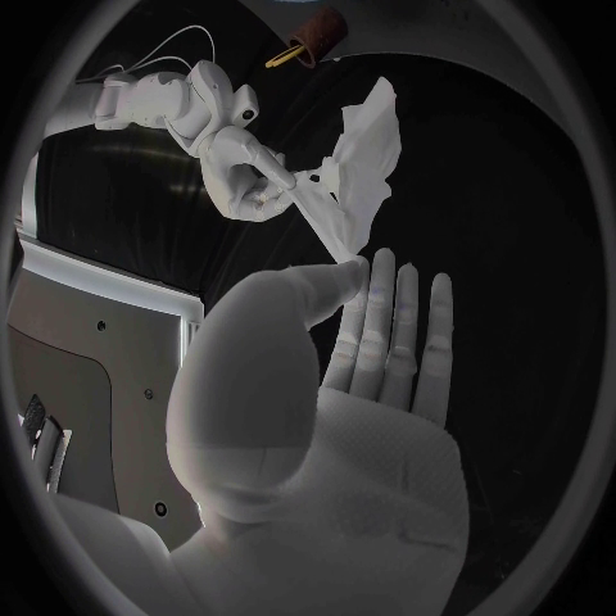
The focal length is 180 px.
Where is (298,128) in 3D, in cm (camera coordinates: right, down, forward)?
(-7.0, -83.0, 80.0)

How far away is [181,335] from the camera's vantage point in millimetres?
1216

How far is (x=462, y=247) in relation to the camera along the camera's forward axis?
0.343 m

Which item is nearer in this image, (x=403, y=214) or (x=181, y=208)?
(x=403, y=214)

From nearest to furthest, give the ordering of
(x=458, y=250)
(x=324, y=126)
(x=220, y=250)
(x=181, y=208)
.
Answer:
(x=458, y=250) → (x=324, y=126) → (x=181, y=208) → (x=220, y=250)

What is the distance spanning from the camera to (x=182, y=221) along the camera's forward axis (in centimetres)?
100.2

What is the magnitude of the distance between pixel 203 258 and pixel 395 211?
140.2 centimetres

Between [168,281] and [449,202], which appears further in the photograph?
[168,281]

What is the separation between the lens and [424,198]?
1.335 feet

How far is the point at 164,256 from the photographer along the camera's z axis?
109.2 centimetres

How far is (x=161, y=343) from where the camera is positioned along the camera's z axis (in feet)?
3.433

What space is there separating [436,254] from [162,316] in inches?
67.52

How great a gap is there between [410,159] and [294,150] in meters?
0.626

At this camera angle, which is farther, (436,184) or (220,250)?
(220,250)

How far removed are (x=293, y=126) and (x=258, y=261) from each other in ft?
2.300

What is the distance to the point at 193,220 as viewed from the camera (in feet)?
3.396

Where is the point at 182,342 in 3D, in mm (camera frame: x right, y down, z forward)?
(-1043, 210, 1204)

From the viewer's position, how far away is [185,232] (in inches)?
41.94

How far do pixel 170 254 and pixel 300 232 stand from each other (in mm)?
1156

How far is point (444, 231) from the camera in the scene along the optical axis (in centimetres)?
37.2

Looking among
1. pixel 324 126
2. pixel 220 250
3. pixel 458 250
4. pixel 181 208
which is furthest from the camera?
pixel 220 250

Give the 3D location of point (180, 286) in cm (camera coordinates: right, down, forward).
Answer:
(-119.2, -16.9, 134.2)

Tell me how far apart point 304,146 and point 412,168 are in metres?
0.571
